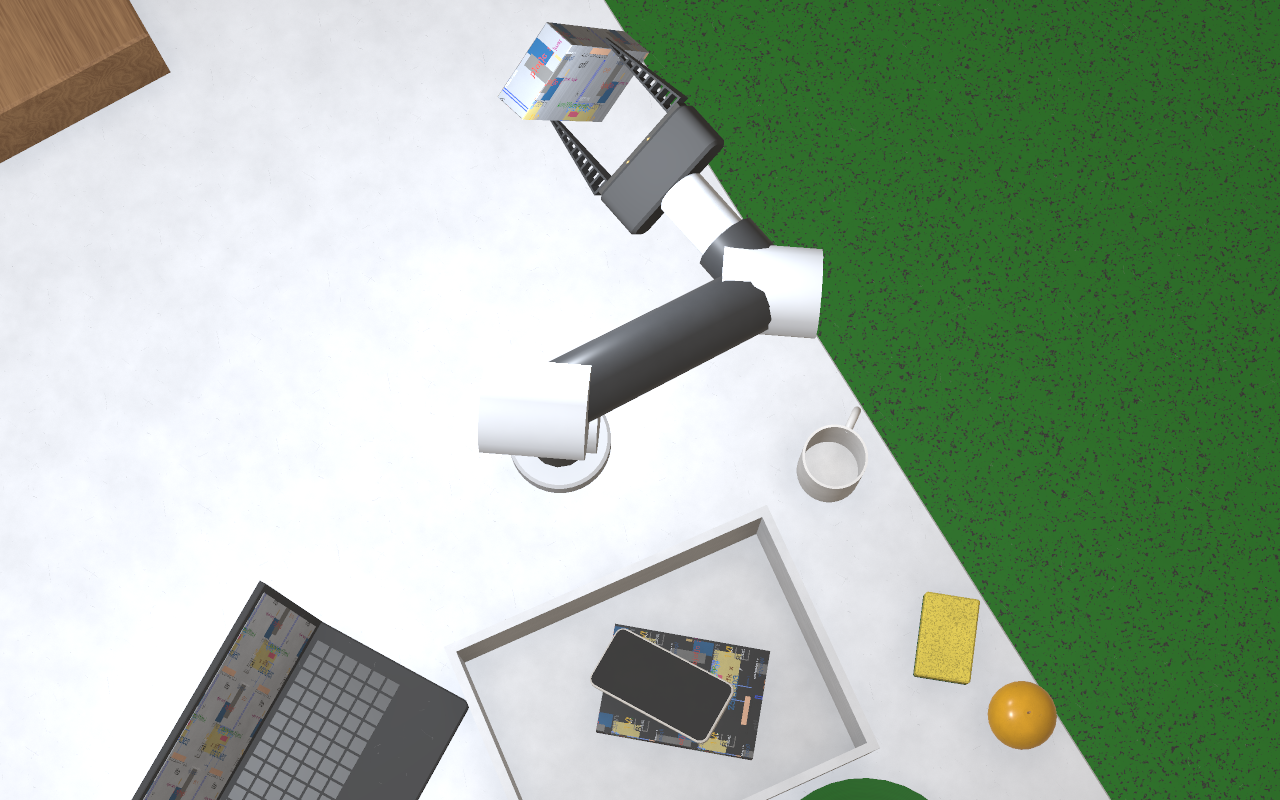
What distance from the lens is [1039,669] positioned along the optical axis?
127.60 inches

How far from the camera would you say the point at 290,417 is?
2.437 m

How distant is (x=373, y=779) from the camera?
7.628ft

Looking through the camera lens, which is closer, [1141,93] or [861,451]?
[861,451]

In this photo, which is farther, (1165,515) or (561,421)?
(1165,515)

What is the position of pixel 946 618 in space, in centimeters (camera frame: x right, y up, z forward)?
(36.0, -25.7, 235.8)

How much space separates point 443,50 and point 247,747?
0.900 meters

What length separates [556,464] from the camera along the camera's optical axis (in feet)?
7.781

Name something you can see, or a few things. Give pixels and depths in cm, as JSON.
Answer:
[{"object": "sponge", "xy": [946, 638], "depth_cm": 235.3}, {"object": "box", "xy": [570, 74], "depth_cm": 209.7}]

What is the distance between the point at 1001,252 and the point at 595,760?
4.671 feet

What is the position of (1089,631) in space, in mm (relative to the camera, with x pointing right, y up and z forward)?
(730, -376, 3255)

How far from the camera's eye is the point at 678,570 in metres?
2.392

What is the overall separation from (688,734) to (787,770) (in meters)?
0.144

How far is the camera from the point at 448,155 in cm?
251.6

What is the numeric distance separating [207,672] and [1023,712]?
914 millimetres

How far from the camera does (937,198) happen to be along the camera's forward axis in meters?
3.427

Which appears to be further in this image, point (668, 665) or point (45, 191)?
point (45, 191)

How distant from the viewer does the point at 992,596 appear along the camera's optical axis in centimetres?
326.8
